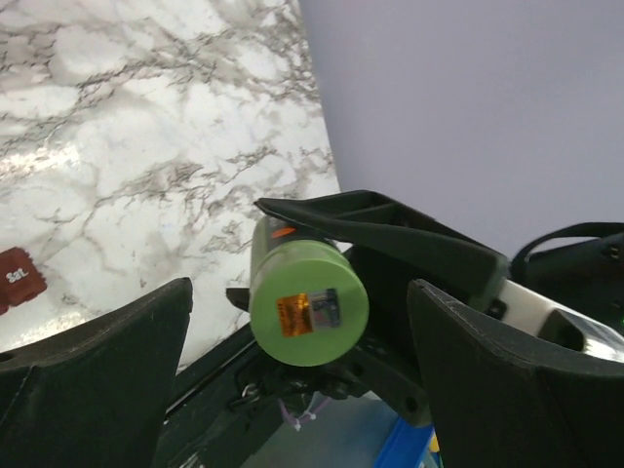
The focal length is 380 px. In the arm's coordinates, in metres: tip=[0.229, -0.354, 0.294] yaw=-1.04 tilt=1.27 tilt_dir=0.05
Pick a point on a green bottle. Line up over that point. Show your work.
Green bottle: pixel (308, 299)
Where the gripper would land: (287, 286)
Gap right in the picture ≈ 0.009 m
Gap up in the picture ≈ -0.005 m
Picture right, in the arm's axes = (cos(yaw), sin(yaw)) = (cos(-1.04), sin(-1.04)) = (0.506, -0.862)
Picture up, in the arm's axes = (-sin(yaw), cos(yaw)) = (0.862, 0.506)
Move = gap right · picture right + gap up · picture up = 0.009 · (0.506, -0.862) + (-0.005) · (0.862, 0.506) = (0.000, -0.010) m
Target = tip + move = (0.229, -0.354) + (0.000, -0.010) = (0.229, -0.364) m
Distance to move = √(0.000² + (-0.010)²) = 0.010 m
Lined up already (within 0.02 m)? 0.010 < 0.02, so yes
